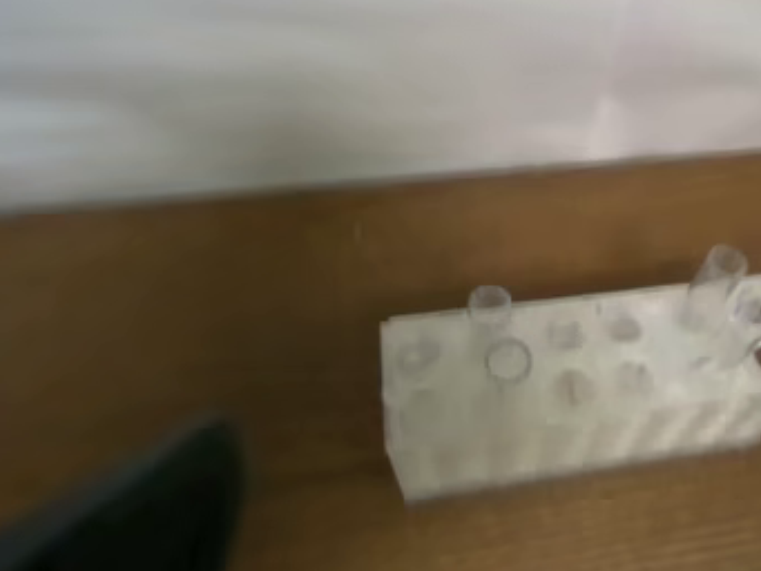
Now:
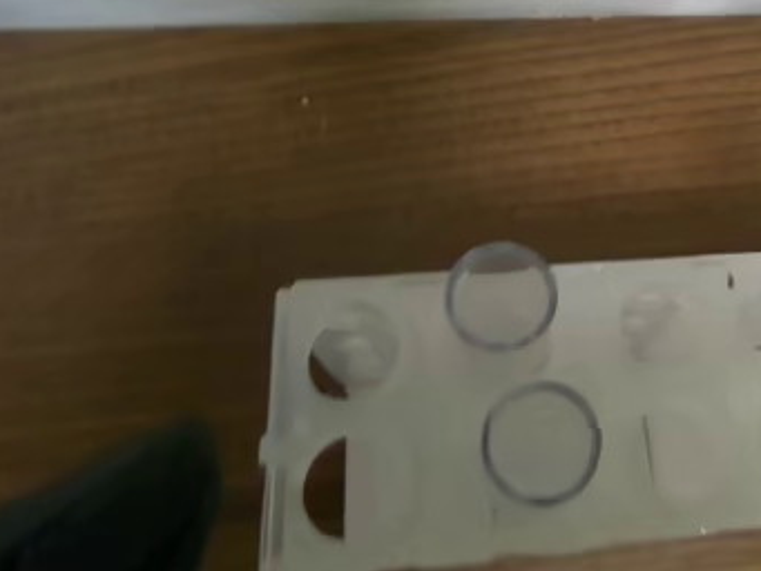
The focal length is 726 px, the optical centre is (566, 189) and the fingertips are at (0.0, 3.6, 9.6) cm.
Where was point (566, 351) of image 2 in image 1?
[521, 343]
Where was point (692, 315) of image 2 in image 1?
[584, 326]
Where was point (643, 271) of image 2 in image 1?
[558, 303]
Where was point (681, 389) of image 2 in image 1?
[577, 360]
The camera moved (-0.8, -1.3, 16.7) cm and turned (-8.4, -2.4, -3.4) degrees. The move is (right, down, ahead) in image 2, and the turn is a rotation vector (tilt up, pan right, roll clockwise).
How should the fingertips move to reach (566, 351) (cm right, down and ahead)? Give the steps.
Same point in image 1: (521, 343)
Lens distortion: small
Without the rotation = (521, 343) rotated by (8.4, 2.4, 3.4) degrees = (546, 232)
Shift in y = 232 - 351 = -119 px
Pixels from centre = 232 - 189 = 43 px
Depth = (focal length · move down - pixels from centre · move ahead) / shift = (726 · (-1.3) - 43 · 16.7) / (-119) = (-943.8 - 718.1) / (-119) = -1661.9 / (-119) = 14.0 cm
Right of the camera = (x - centre x) · depth / focal length = (566 - 566) · 14.0 / 726 = 0.0 cm
Down from the camera = (y - centre y) · depth / focal length = (351 - 189) · 14.0 / 726 = 3.1 cm
Offset = (right, down, depth) - fingertips = (0.0, 3.1, 14.0) - (0.0, 3.6, 9.6) = (0.0, -0.5, 4.4) cm
If I closed now, would that point be between the fingertips? no
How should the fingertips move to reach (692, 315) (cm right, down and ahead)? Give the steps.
Same point in image 1: (584, 326)
Lens distortion: small
Without the rotation = (584, 326) rotated by (8.4, 2.4, 3.4) degrees = (609, 220)
Shift in y = 220 - 315 = -95 px
Pixels from centre = 220 - 189 = 31 px
Depth = (focal length · move down - pixels from centre · move ahead) / shift = (726 · (-1.3) - 31 · 16.7) / (-95) = (-943.8 - 517.7) / (-95) = -1461.5 / (-95) = 15.4 cm
Right of the camera = (x - centre x) · depth / focal length = (692 - 566) · 15.4 / 726 = 2.7 cm
Down from the camera = (y - centre y) · depth / focal length = (315 - 189) · 15.4 / 726 = 2.7 cm
Offset = (right, down, depth) - fingertips = (2.7, 2.7, 15.4) - (0.0, 3.6, 9.6) = (2.7, -0.9, 5.8) cm
If I closed now, would that point be between the fingertips? no
